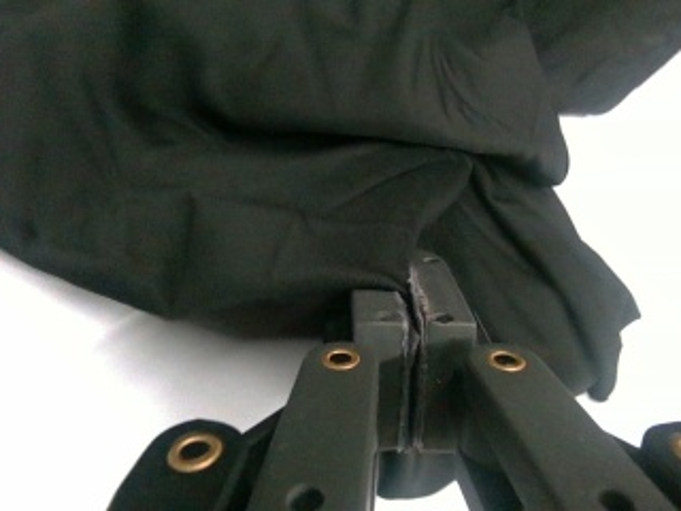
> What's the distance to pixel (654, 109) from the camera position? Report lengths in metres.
Relative to the camera, pixel (654, 109) sits at a depth of 0.265 metres.
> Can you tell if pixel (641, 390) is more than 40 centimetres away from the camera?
No.
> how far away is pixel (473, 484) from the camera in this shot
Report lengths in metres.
The z-distance from the camera to pixel (473, 484) is 0.069 metres.
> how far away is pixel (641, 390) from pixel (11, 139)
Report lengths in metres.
The segment joining pixel (11, 139) and pixel (641, 390) has a length of 0.239 metres.
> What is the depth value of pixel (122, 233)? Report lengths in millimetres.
From where the picture was taken, pixel (122, 233) is about 123 millimetres away.
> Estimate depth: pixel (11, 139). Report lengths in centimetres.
The range from the camera to pixel (11, 139) is 12.2 centimetres.
